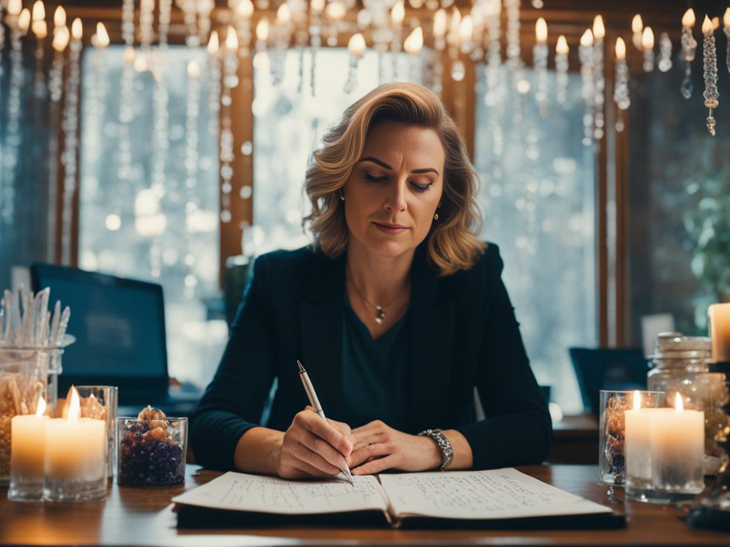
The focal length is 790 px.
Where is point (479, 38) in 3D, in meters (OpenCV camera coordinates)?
(0.54, -1.11, 3.74)

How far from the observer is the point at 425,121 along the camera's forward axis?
1.58 m

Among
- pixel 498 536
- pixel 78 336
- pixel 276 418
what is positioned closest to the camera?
pixel 498 536

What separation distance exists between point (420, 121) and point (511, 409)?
586 millimetres

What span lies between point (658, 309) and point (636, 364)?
117 centimetres

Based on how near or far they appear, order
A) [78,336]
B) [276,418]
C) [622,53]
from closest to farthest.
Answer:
[276,418] → [78,336] → [622,53]

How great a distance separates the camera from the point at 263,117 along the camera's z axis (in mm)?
3740

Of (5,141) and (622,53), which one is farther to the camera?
(5,141)

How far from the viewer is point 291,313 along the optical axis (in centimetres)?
155

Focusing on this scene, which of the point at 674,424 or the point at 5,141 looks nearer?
the point at 674,424

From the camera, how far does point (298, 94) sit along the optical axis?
3.70 metres

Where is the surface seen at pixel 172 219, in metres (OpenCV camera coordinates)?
(-0.90, -0.26, 3.69)

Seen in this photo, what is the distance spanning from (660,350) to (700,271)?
257 centimetres

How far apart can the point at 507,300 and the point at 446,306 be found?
13 cm

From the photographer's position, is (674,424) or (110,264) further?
(110,264)

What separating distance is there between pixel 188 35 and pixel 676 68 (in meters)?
2.35

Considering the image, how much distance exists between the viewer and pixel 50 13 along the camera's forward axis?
3.65 meters

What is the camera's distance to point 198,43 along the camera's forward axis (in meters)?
3.72

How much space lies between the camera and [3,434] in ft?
3.30

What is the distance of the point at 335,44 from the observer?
11.7 ft

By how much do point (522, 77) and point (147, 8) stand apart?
1800 mm

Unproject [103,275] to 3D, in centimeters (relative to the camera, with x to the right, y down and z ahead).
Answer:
(-68, 0, 204)

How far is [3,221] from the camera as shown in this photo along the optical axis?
3409mm
